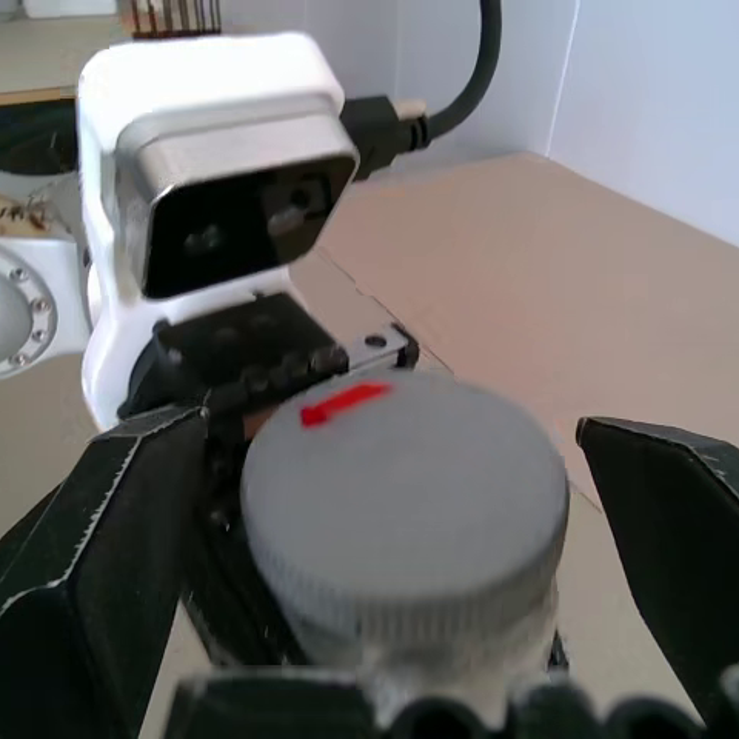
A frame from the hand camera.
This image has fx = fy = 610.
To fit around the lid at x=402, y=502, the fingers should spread 4.7 cm.
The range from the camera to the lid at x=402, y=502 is 8.5 cm.
